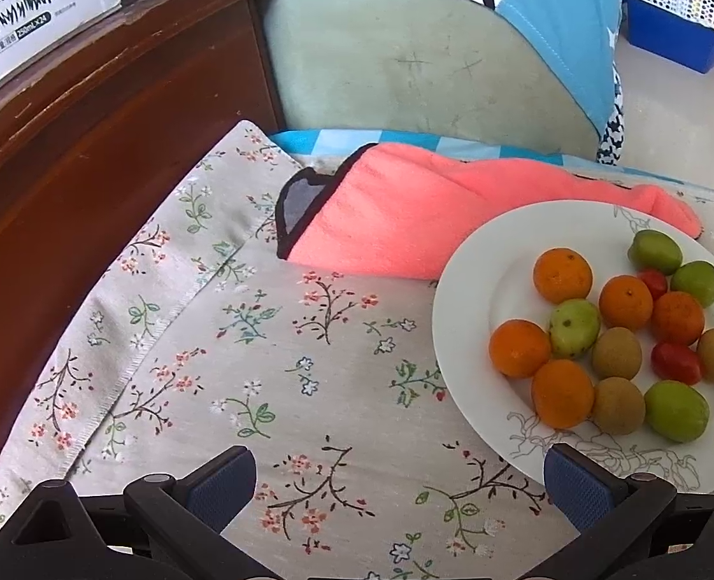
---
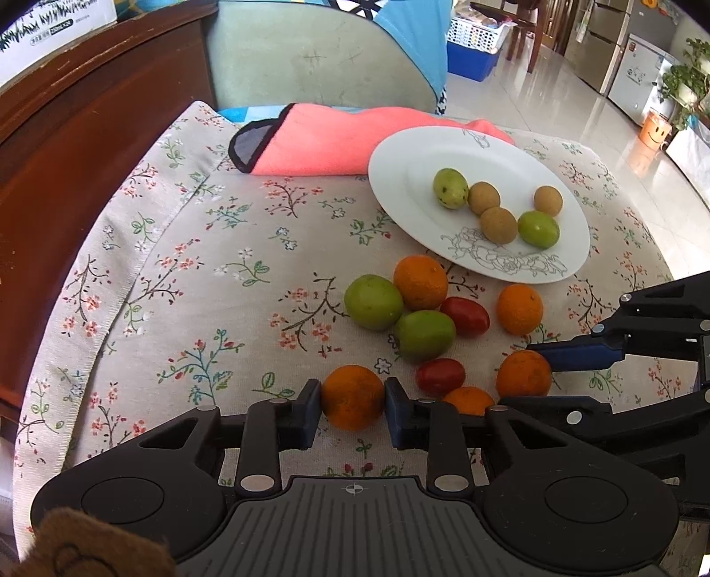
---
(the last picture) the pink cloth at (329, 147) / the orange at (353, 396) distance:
22.9 cm
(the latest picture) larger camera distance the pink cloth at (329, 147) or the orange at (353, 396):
the pink cloth
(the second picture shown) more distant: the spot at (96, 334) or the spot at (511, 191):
the spot at (511, 191)
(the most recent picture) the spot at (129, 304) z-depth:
20.2 cm
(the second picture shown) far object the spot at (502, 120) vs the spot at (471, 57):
the spot at (471, 57)
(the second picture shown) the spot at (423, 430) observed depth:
9.7 cm
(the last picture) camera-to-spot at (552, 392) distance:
17.6 cm
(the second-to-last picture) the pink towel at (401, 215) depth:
30.3 cm
